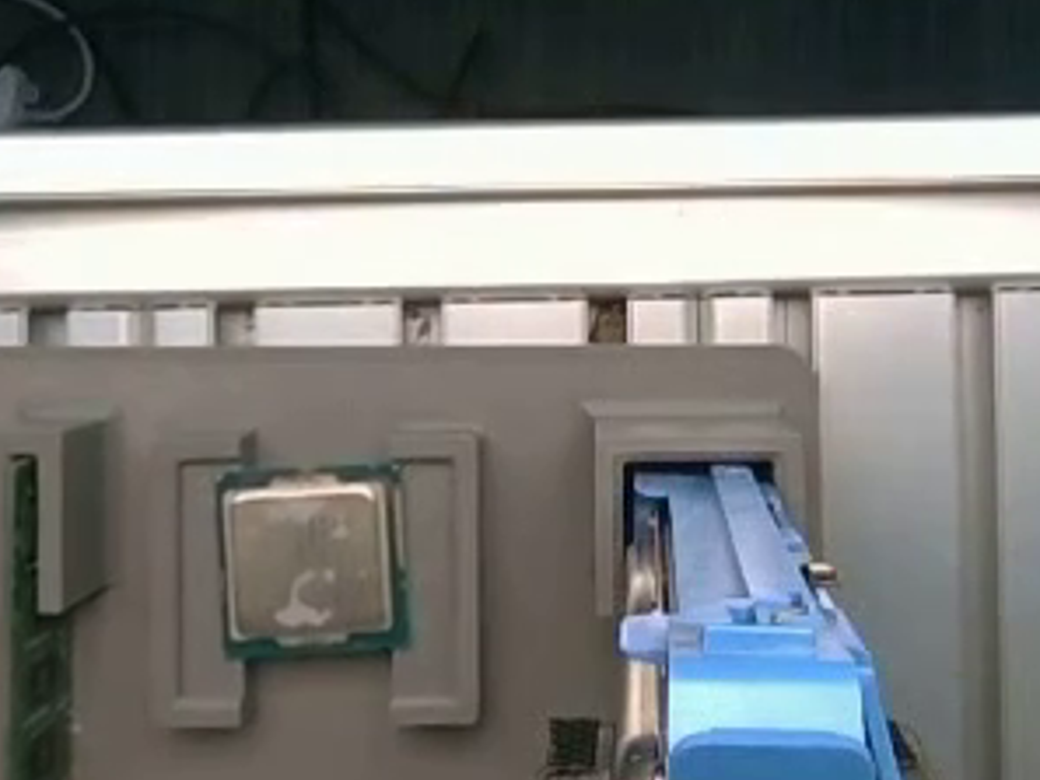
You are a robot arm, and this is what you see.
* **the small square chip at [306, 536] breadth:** 3.4cm.
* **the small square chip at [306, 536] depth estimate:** 27.6cm.
